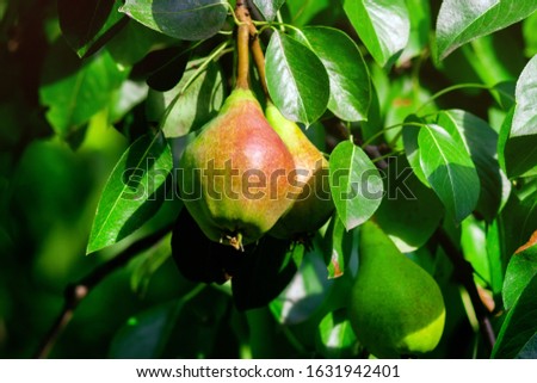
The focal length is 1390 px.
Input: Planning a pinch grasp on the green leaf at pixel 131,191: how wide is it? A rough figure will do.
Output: 0.03 m
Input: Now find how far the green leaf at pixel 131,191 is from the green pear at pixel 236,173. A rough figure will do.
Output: 0.08 m
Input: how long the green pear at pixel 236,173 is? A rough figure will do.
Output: 0.08 m
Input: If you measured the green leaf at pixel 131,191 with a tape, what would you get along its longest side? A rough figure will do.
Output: 0.08 m
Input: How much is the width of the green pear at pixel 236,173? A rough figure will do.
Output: 0.06 m
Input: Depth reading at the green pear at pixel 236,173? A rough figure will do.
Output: 0.73 m
